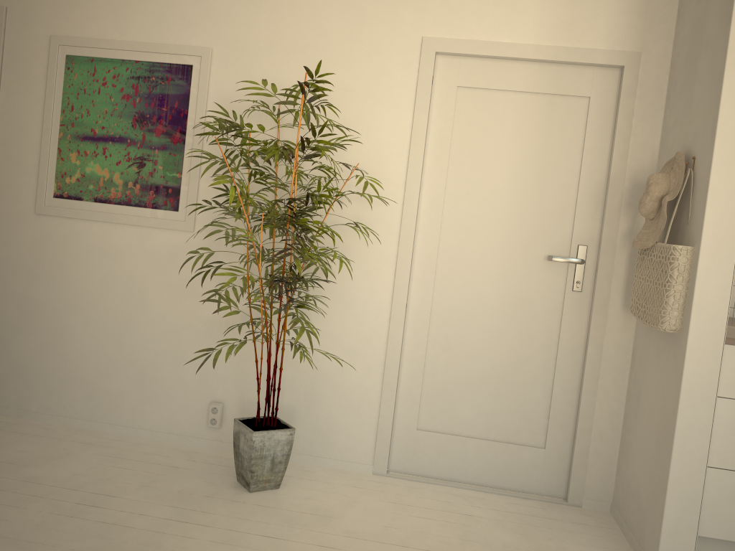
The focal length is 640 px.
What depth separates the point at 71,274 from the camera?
315 cm

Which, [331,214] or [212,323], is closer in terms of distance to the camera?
[331,214]

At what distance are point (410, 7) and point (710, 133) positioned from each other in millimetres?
1406

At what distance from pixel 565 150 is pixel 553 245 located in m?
0.43

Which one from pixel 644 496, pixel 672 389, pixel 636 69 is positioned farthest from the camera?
pixel 636 69

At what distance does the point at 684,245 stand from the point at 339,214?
145 centimetres

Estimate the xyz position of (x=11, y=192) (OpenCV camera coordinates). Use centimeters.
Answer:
(-177, -39, 318)

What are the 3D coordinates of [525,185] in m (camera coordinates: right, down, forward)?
(0.72, -0.39, 2.89)

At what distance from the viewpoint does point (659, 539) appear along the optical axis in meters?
2.24

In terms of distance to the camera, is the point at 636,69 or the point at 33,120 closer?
the point at 636,69

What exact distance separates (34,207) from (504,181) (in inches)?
90.4

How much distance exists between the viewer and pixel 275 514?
2.45m

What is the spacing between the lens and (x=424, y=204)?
9.66 feet

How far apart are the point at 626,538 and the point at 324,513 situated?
123 centimetres

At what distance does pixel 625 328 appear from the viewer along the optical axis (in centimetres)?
282

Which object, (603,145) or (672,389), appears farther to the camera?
(603,145)

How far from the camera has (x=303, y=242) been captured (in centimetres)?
254

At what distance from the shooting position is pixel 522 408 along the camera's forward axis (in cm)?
292

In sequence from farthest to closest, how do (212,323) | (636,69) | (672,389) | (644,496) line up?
(212,323), (636,69), (644,496), (672,389)

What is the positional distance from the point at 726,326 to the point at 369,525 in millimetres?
1480

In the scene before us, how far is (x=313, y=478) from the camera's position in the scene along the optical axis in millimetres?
2854

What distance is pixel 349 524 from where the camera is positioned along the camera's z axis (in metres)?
2.43

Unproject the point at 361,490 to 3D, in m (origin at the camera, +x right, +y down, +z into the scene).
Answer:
(-0.03, 0.96, 2.78)
